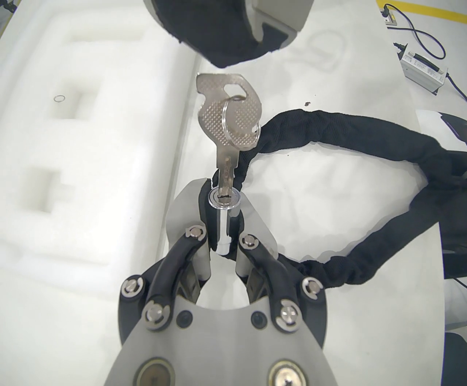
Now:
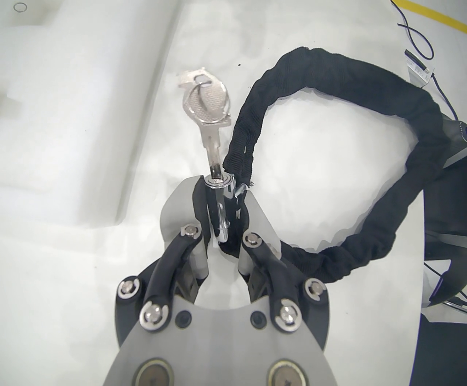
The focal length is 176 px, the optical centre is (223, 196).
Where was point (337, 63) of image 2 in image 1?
[337, 119]
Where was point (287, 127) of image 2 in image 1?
[295, 180]
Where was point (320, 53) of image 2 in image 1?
[318, 113]
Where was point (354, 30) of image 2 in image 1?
[356, 77]
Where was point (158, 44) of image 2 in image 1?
[178, 119]
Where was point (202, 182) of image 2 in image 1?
moved
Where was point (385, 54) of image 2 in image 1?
[388, 95]
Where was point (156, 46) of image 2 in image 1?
[177, 122]
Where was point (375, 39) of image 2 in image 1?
[377, 81]
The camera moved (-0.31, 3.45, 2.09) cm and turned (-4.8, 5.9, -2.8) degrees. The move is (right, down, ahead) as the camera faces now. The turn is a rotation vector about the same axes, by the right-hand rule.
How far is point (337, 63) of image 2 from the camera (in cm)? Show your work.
Same point in image 1: (337, 119)
Lens distortion: too large to triangulate
Depth by eye ~ 14.3 cm
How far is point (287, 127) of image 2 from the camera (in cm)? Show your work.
Same point in image 1: (295, 180)
Lens distortion: small
Without the rotation = (295, 180) rotated by (4.8, -5.9, 2.8) degrees = (276, 169)
Disparity in y = 169 - 127 = 42 px
Pixels from centre = 169 - 196 = -27 px
Depth = (focal length * move down - pixels from centre * move ahead) / disparity = (176 * 3.45 - (-27) * 2.09) / 42 = (607.2 - (-56.43)) / 42 = 663.63 / 42 = 15.8 cm
